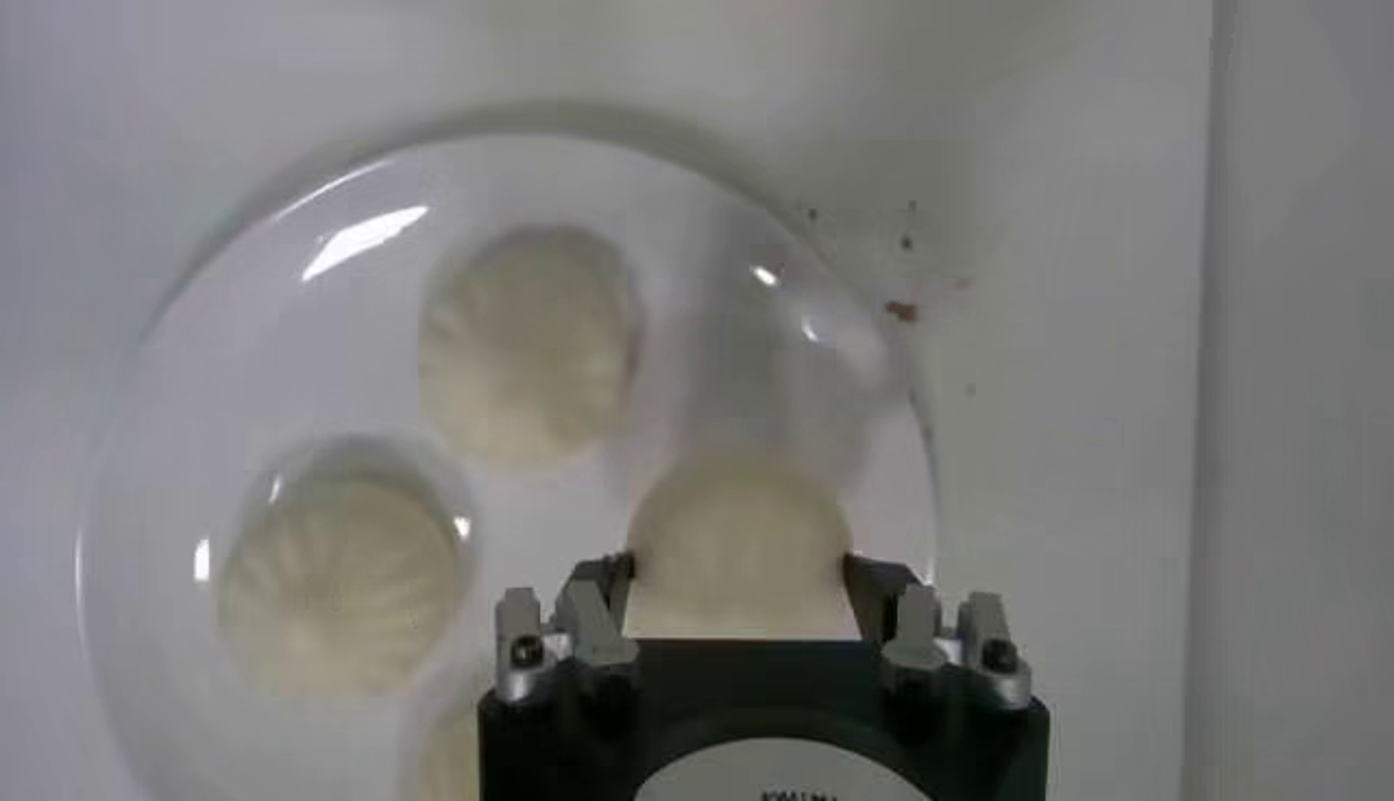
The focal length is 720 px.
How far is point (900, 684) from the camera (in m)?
0.145
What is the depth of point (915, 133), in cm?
31.6
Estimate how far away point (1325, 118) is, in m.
0.308
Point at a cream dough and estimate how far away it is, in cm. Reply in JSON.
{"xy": [526, 331], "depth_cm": 26.4}
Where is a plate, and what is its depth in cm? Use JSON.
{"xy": [273, 379], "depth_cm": 26.7}
